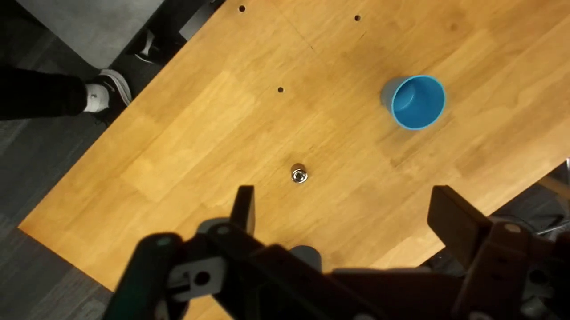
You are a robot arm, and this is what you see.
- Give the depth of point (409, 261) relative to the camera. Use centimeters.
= 64.5
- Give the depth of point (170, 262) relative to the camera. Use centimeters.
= 9.6
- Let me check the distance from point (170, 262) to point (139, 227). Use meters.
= 0.570
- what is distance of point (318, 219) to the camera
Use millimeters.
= 607
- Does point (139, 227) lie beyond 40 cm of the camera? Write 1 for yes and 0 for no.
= 1
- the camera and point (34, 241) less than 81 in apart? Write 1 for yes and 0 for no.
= 1
